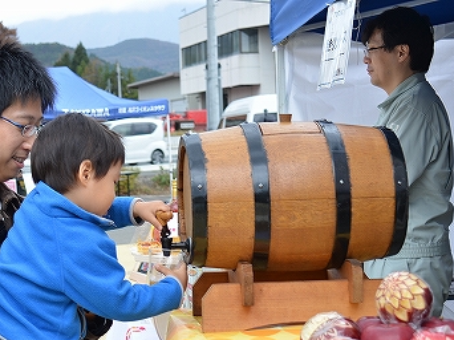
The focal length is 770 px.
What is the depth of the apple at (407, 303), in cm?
169.3
